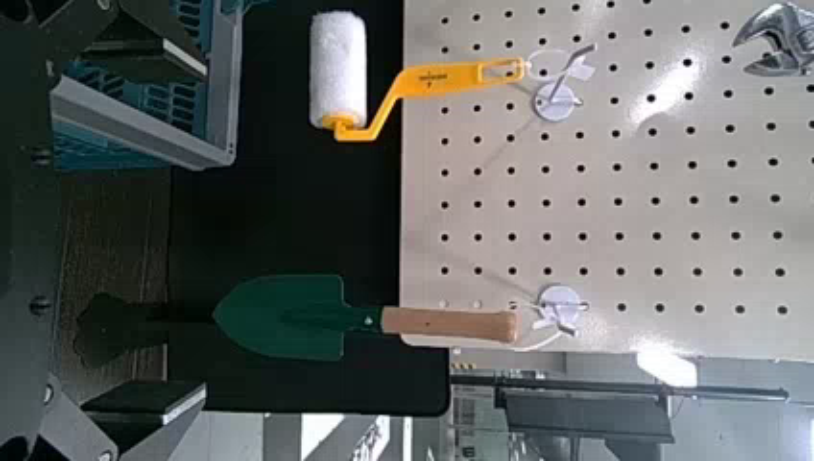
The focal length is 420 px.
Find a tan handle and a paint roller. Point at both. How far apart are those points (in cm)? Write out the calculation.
Tan handle: at (492, 327), depth ~ 26.6 cm
Paint roller: at (429, 81), depth ~ 30.1 cm
Gap in the image plane ~ 17.5 cm
Depth gap = 30.1 - 26.6 = 3.5 cm
Straight-line distance = sqrt(gap in the image plane**2 + depth gap**2) = sqrt(17.5**2 + 3.5**2) = 17.8 cm
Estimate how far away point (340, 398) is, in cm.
41.4
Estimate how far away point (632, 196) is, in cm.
34.2
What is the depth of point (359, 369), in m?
0.412
